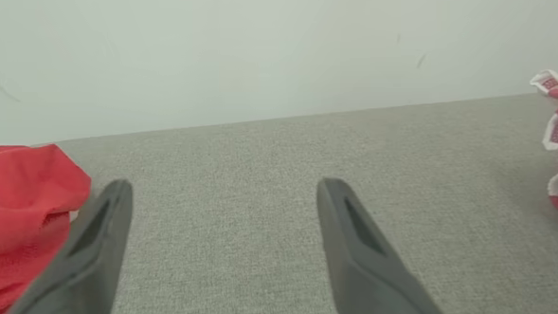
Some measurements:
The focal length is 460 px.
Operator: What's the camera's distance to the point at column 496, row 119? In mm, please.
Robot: About 454 mm.
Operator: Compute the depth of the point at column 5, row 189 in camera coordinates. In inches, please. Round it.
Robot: Approximately 11 in.
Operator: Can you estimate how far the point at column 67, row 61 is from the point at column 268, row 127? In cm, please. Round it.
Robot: About 34 cm.
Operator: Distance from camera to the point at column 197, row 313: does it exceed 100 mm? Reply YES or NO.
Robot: YES.
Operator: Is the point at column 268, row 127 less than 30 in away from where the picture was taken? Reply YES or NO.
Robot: YES.
